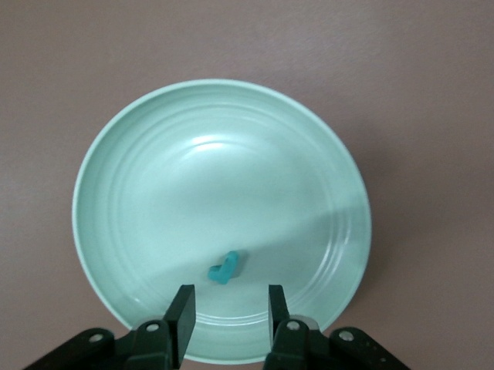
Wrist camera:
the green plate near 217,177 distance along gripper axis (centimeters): 5.0
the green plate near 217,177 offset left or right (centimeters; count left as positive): 1.2
